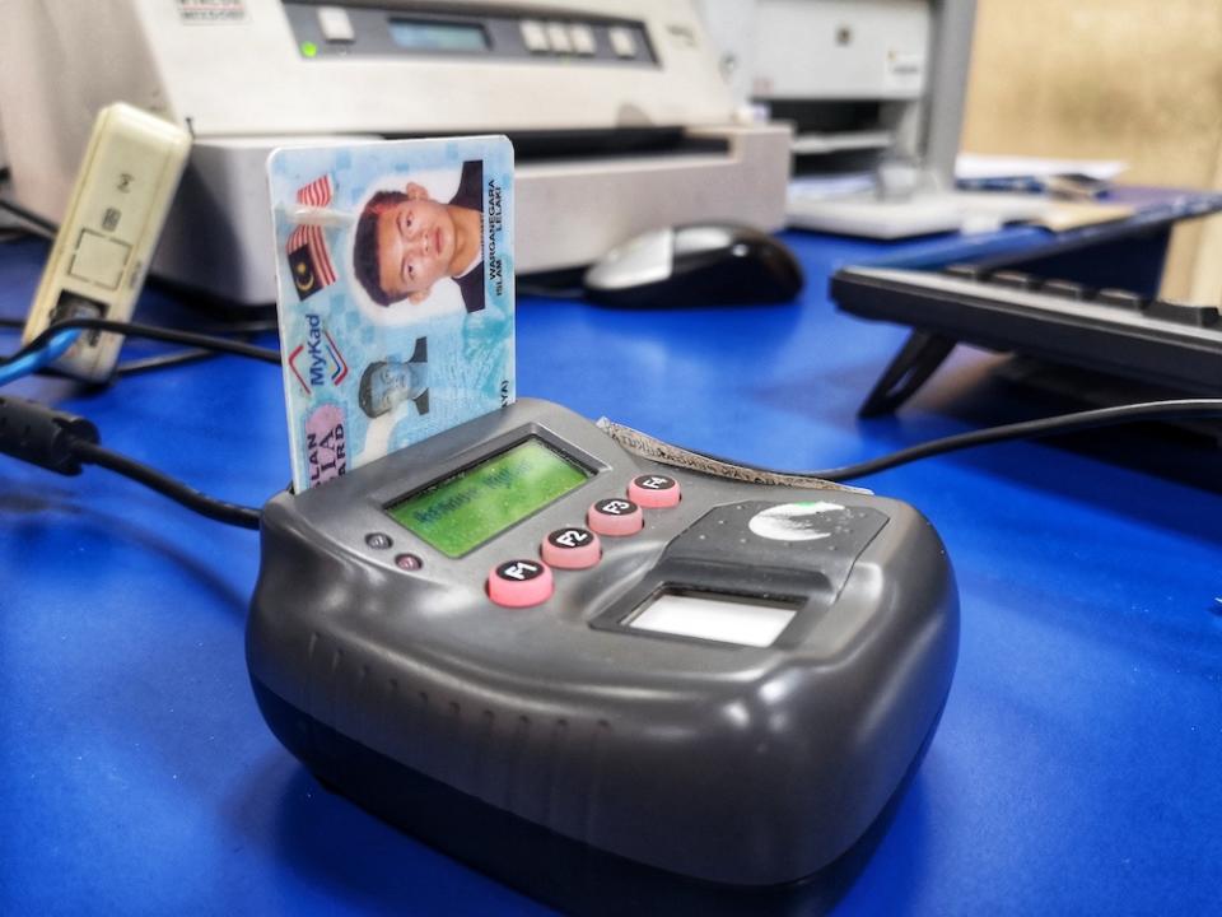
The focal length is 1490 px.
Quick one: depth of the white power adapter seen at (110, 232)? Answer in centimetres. Roughly 52.8 centimetres.
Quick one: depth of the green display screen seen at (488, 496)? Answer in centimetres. Roughly 33.3 centimetres.
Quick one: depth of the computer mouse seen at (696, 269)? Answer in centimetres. Roughly 66.6 centimetres.
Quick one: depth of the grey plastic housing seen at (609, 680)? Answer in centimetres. Roughly 27.3 centimetres.
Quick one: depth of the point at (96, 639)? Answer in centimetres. Roughly 35.9 centimetres.
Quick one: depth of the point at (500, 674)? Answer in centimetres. Roughly 27.9 centimetres.
